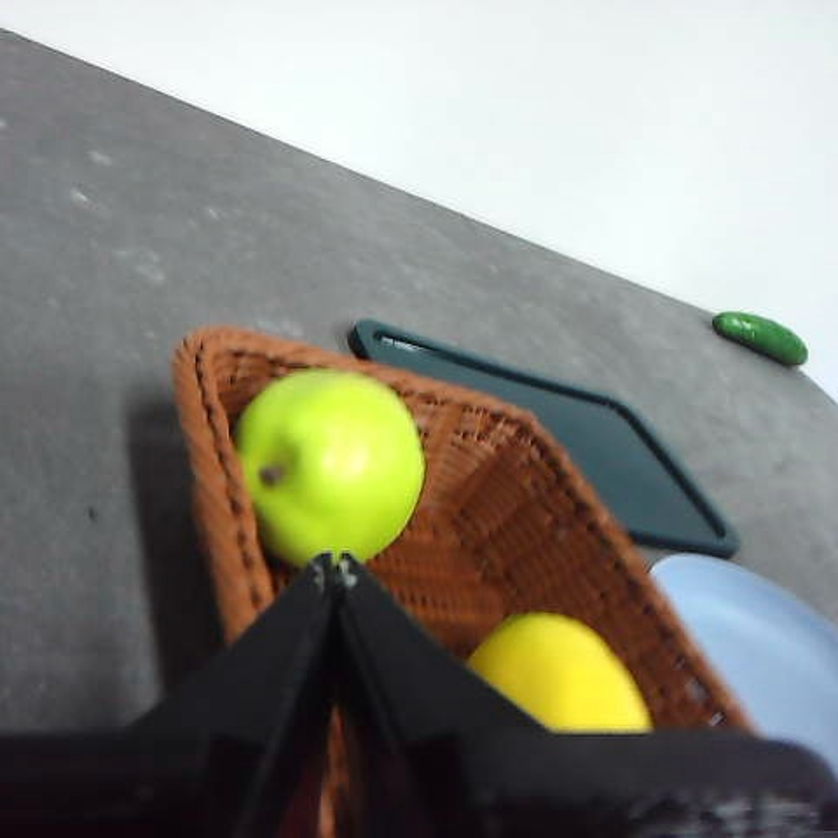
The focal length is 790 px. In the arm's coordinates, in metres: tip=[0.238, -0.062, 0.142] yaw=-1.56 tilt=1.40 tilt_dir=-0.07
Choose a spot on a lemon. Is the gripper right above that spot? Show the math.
Lemon: at (559, 676)
Where the gripper would land: below the image
Offset right in the image ~ 0.112 m
Offset up in the image ~ 0.074 m
Image right, in the arm's axes = (cos(yaw), sin(yaw)) = (cos(-1.56), sin(-1.56)) = (0.011, -1.000)
Image up, in the arm's axes = (-sin(yaw), cos(yaw)) = (1.000, 0.011)
Move = offset right * image right + offset up * image up = 0.112 * (0.011, -1.000) + 0.074 * (1.000, 0.011) = (0.075, -0.111) m
Goal = tip + move = (0.238, -0.062) + (0.075, -0.111) = (0.313, -0.173) m
Length of the move = sqrt(0.075**2 + (-0.111)**2) = 0.134 m
Lined up (within 0.02 m)? 0.134 >= 0.02, so no
